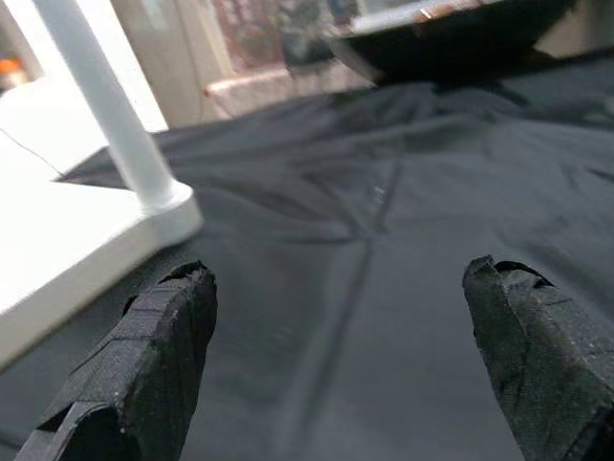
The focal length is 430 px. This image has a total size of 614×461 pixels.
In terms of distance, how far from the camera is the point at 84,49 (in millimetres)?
277

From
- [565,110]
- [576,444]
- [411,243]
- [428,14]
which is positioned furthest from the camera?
[428,14]

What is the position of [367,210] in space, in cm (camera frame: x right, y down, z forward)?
(3.9, -1.3, 27.5)

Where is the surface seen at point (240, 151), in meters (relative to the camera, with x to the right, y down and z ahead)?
(-0.071, -0.085, 0.453)

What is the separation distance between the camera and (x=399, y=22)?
46.6 centimetres

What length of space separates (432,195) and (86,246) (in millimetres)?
240

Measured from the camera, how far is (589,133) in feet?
0.92

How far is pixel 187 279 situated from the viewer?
0.309ft

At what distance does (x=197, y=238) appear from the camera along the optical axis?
1.022ft

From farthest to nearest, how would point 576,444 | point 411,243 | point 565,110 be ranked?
point 565,110 > point 411,243 > point 576,444

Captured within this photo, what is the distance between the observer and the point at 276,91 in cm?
93.4

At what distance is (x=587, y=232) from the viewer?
0.20 m

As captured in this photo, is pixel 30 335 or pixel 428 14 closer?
pixel 30 335

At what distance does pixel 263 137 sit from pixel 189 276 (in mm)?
391

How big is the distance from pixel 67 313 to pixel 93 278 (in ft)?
0.09

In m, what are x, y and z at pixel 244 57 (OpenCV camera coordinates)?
(-0.141, -0.394, 0.958)

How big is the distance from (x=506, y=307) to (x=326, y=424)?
0.303ft

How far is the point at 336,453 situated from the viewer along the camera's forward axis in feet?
0.46

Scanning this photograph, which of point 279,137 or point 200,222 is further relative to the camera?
point 279,137

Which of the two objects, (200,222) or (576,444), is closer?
(576,444)

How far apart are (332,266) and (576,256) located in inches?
4.55

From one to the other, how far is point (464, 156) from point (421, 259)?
0.12 m

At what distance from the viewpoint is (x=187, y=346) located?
84 millimetres
